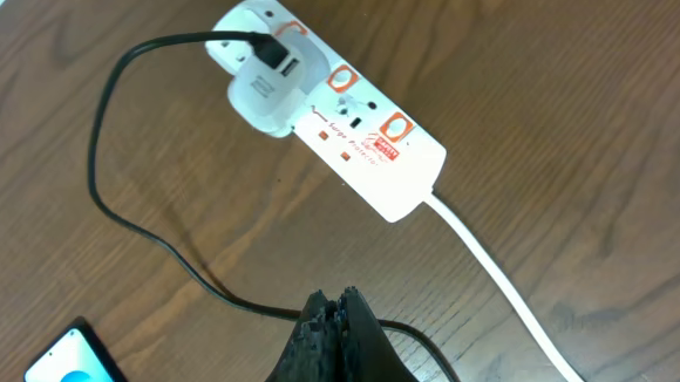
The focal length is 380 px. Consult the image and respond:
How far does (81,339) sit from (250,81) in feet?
0.851

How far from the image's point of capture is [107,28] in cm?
33.0

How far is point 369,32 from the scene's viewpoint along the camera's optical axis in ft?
0.977

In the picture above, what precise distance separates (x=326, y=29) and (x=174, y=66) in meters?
0.135

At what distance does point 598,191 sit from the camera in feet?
0.885

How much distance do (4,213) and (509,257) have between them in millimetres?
436

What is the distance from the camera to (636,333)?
263mm

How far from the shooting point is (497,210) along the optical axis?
10.96 inches

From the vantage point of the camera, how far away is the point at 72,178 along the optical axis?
12.91 inches

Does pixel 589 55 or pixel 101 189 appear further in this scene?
pixel 101 189

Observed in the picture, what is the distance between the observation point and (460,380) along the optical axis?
0.277 meters

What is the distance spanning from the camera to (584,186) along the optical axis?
0.890 feet

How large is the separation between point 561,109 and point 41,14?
17.94 inches

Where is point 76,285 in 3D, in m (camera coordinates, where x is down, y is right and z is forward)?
(0.083, -0.230, 0.322)

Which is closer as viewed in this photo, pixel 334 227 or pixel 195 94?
pixel 334 227

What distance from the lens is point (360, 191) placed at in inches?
10.61

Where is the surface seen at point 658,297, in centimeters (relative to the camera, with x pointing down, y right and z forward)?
(7.1, 21.2, 26.2)

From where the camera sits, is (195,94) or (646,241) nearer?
(646,241)

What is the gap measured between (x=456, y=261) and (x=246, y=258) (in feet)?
0.527

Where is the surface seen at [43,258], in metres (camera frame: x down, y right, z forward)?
(0.060, -0.265, 0.328)

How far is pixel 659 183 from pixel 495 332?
0.493ft
